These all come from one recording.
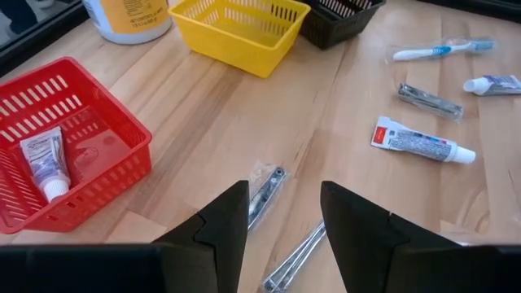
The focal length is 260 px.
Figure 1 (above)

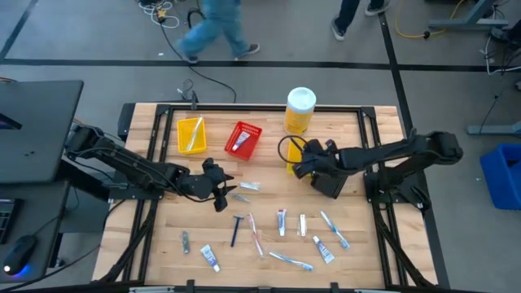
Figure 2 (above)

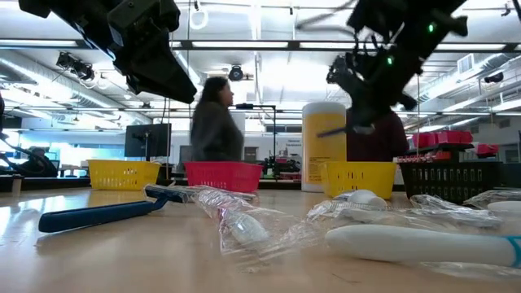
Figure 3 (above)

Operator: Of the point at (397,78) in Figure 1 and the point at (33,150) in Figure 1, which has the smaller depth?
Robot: The point at (33,150) in Figure 1.
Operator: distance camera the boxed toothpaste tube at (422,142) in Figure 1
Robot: Somewhere near 27.5 centimetres.
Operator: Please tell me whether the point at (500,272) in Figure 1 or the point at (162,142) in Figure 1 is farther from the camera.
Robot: Probably the point at (162,142) in Figure 1.
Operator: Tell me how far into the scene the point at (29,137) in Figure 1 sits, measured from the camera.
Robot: I'd estimate 26.8 centimetres.
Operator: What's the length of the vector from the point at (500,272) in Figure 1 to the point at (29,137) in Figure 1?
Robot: That's roughly 35.9 centimetres.
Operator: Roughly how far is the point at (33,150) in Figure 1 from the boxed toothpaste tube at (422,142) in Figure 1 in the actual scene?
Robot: Estimated: 39.0 centimetres.
